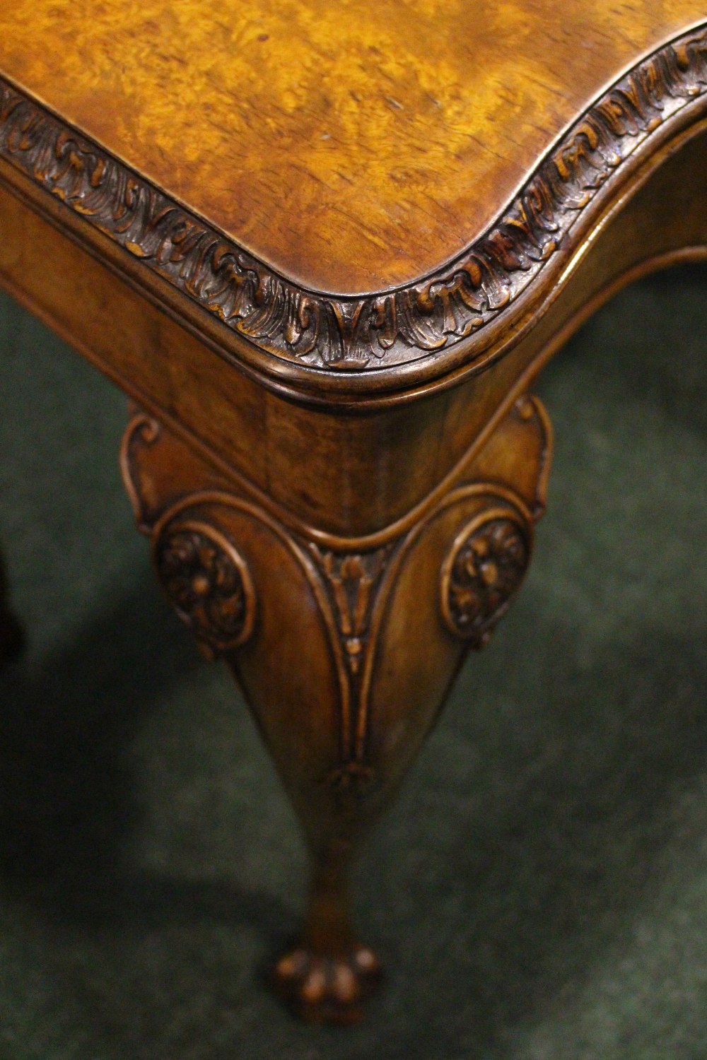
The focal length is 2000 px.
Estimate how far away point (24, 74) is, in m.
1.095
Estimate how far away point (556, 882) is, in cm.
153.0
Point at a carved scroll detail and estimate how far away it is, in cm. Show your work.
Location: (356, 646)
Endpoints: (352, 552), (354, 798)
Span in the image = sqrt((354 - 352)^2 + (798 - 552)^2) = 246 px
Physical span ≈ 13.5 cm
Distance = focal length * physical span / span in the image = 2000 * 13.5 / 246 = 109.8 cm
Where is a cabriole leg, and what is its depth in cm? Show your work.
Location: (339, 644)
Endpoints: (322, 1017), (347, 542)
Span in the image = sqrt((347 - 322)^2 + (1017 - 542)^2) = 476 px
Physical span ≈ 27.2 cm
Distance = focal length * physical span / span in the image = 2000 * 27.2 / 476 = 114.3 cm
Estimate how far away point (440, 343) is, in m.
1.008
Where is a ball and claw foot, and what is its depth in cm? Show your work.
Location: (326, 984)
Endpoints: (273, 984), (376, 984)
Span in the image = 376 - 273 = 103 px
Physical span ≈ 7.4 cm
Distance = focal length * physical span / span in the image = 2000 * 7.4 / 103 = 143.7 cm
